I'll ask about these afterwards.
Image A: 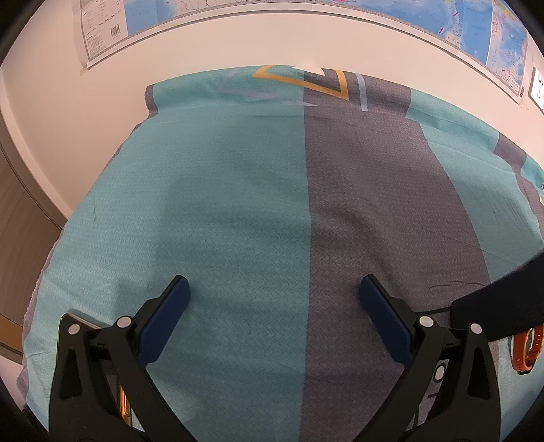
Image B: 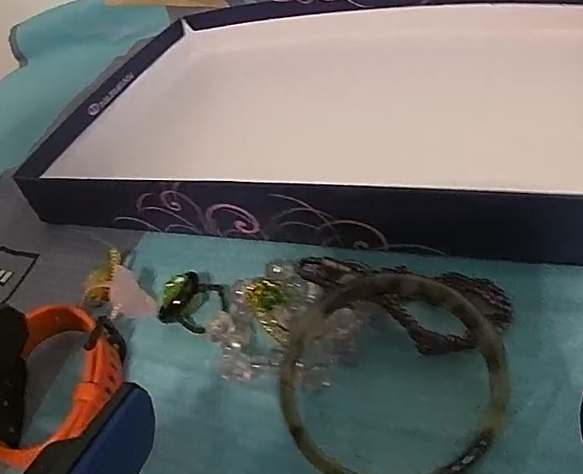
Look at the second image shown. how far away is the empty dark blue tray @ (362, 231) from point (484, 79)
approximately 0.124 m

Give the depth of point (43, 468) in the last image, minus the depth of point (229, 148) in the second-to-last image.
-0.115 m

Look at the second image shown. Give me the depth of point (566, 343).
approximately 0.137 m

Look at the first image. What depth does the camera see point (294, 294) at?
approximately 0.111 m

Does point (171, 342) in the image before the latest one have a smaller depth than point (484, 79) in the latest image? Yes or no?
yes

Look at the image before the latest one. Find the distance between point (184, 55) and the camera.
approximately 0.238 m

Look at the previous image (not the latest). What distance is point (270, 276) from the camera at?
approximately 0.118 m

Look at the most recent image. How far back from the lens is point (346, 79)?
approximately 0.280 m

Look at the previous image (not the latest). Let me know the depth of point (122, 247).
approximately 0.127 m

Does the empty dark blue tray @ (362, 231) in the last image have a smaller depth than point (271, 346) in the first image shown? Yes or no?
no

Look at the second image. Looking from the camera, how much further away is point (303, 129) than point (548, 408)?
approximately 0.130 m

